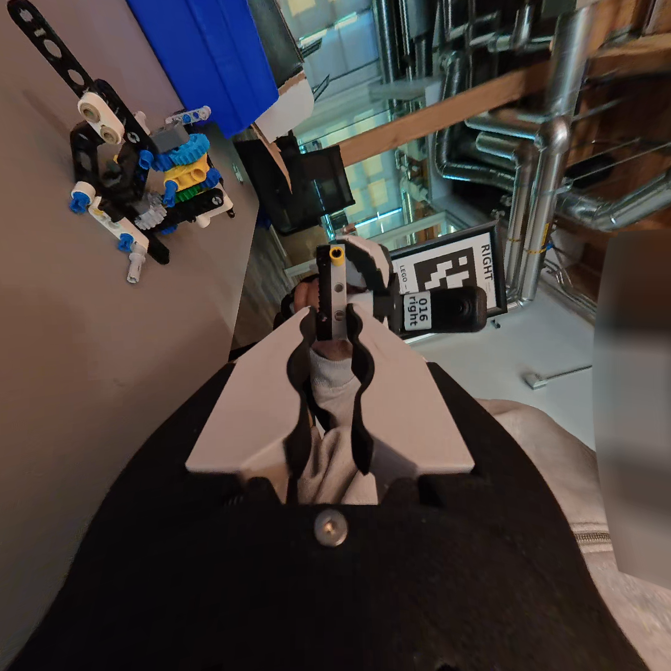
(1) Does the grey table at x=91, y=363 sit beyond the 7 cm mark from the camera?
Solution: yes
(2) Tell me: the yellow pin at x=337, y=257 or the loose small grey beam at x=188, y=116, which is nearer the camera?
Solution: yellow pin
(3) How far from the camera would you say the spot at pixel x=37, y=167 is? [centimetres]
Solution: 11.9
